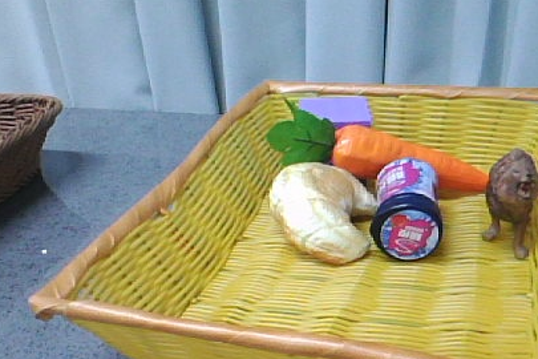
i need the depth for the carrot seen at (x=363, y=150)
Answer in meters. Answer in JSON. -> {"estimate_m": 0.513}
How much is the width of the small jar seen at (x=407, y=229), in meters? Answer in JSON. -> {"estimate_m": 0.041}
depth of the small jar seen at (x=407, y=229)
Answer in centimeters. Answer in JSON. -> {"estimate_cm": 45.2}
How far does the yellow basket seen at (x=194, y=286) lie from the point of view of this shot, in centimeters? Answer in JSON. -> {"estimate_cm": 44.4}
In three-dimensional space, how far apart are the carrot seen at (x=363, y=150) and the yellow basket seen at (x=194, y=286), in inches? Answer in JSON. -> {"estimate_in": 7.0}
